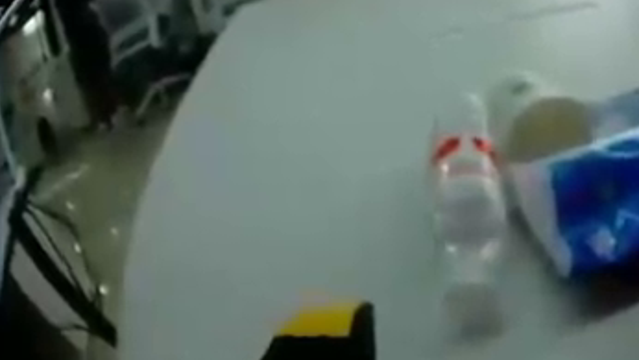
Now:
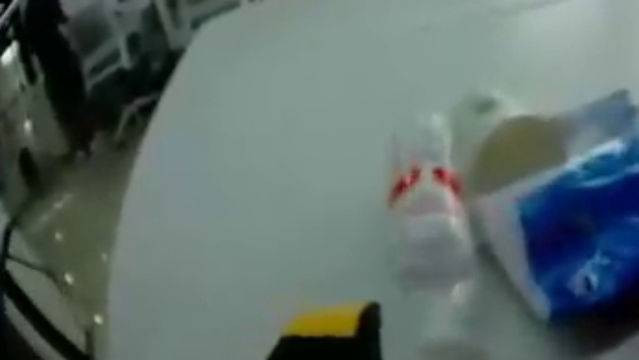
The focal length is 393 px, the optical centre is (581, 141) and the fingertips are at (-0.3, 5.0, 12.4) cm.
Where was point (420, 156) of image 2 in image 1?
[459, 126]
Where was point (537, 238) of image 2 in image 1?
[565, 199]
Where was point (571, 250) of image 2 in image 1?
[594, 213]
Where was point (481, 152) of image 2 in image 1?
[516, 125]
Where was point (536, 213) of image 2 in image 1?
[566, 176]
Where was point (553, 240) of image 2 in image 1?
[579, 203]
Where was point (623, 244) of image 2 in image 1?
out of view
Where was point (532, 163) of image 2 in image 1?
[562, 141]
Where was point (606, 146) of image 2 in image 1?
[629, 133]
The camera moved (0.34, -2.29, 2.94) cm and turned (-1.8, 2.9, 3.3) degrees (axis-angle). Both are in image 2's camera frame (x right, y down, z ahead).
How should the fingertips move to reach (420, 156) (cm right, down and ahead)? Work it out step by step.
Match in image 1: (459, 126)
Lens distortion: small
With the camera's turn undone = (459, 126) rotated by (1.8, -2.9, -3.3) degrees = (436, 121)
Shift in y = 121 - 156 = -35 px
Pixels from centre = 121 - 141 = -20 px
Depth = (focal length · move down - pixels from centre · move ahead) / shift = (393 · (-2.29) - (-20) · 2.94) / (-35) = (-899.97 - (-58.8)) / (-35) = -841.17 / (-35) = 24.0 cm
Right of the camera ≈ -10.5 cm
Down from the camera ≈ 1.0 cm
Offset = (right, down, depth) - fingertips = (-10.5, 1.0, 24.0) - (-0.3, 5.0, 12.4) = (-10.2, -4.0, 11.6) cm
Between the fingers? no
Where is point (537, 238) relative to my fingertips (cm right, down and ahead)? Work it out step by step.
Match in image 1: (565, 199)
Lens distortion: small
With the camera's turn undone = (565, 199) rotated by (1.8, -2.9, -3.3) degrees = (548, 188)
Shift in y = 188 - 238 = -50 px
Pixels from centre = 188 - 141 = 47 px
Depth = (focal length · move down - pixels from centre · move ahead) / shift = (393 · (-2.29) - 47 · 2.94) / (-50) = (-899.97 - 138.18) / (-50) = -1038.15 / (-50) = 20.8 cm
Right of the camera ≈ -2.4 cm
Down from the camera ≈ 5.3 cm
Offset = (right, down, depth) - fingertips = (-2.4, 5.3, 20.8) - (-0.3, 5.0, 12.4) = (-2.1, 0.3, 8.4) cm
Between the fingers? no
